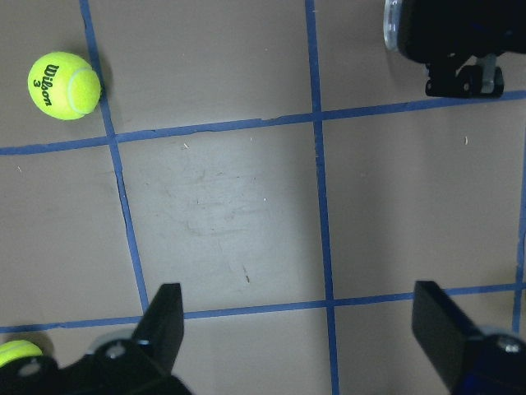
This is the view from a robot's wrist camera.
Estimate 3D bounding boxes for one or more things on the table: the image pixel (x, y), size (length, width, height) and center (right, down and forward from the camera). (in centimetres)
- yellow tennis ball: [63, 85]; [6.4, 5.5, 6.4]; [-19.9, -11.6, 40.5] cm

